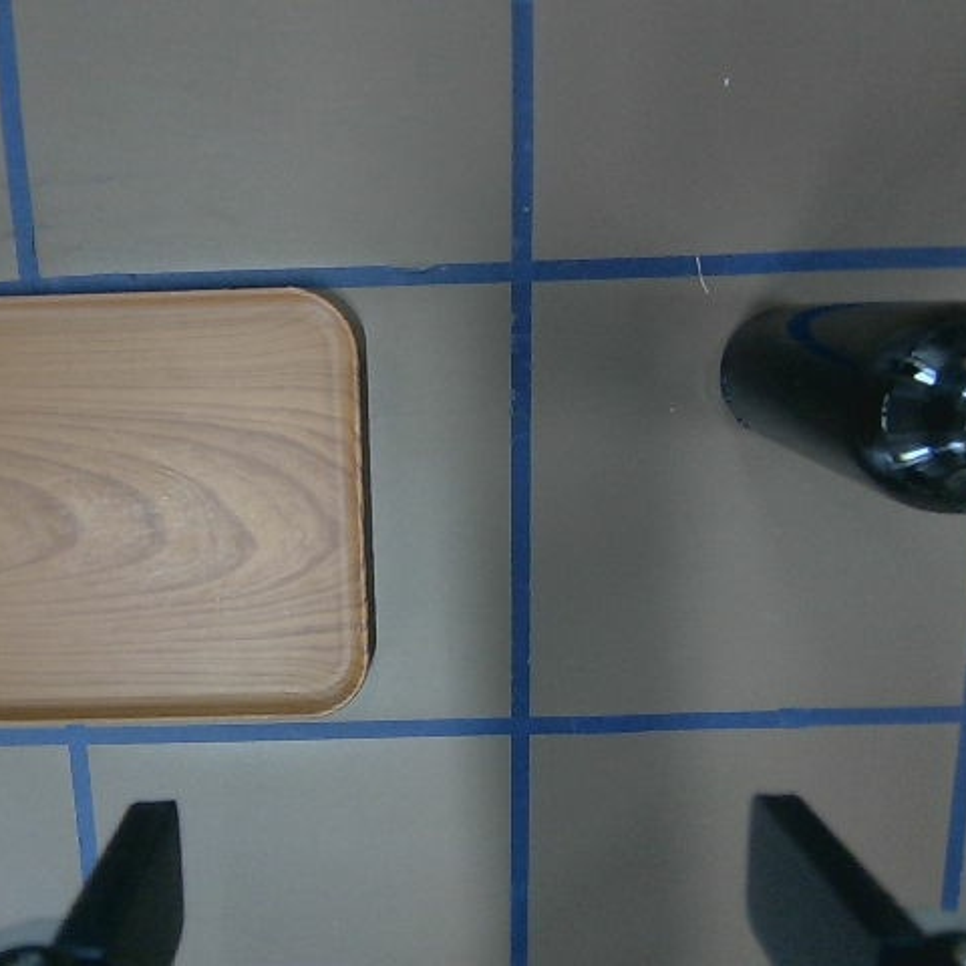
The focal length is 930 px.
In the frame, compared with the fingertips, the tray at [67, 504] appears higher.
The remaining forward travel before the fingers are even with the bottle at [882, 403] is 0.160 m.
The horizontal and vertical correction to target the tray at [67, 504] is 0.178 m to the left and 0.014 m up.
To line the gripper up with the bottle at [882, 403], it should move 0.154 m to the right and 0.069 m up.
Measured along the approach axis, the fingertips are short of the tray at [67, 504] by 0.325 m.
